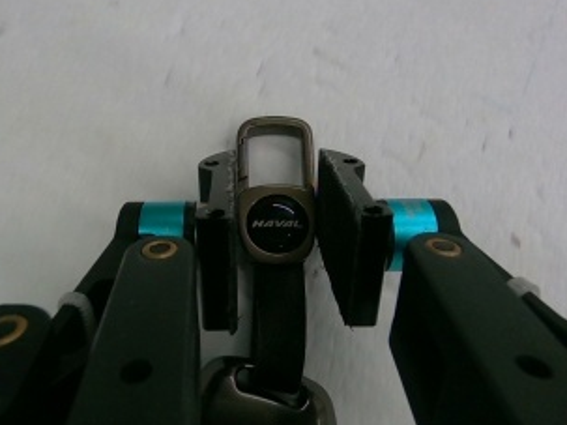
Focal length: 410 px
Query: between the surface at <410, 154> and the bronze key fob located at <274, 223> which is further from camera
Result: surface at <410, 154>
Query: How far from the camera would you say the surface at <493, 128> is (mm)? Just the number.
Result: 130
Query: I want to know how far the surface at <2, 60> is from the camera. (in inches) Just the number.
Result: 4.4
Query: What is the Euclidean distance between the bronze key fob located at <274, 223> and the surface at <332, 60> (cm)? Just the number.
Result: 6.2
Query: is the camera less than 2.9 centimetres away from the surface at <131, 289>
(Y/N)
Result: N
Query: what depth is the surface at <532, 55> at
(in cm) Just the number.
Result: 14.1
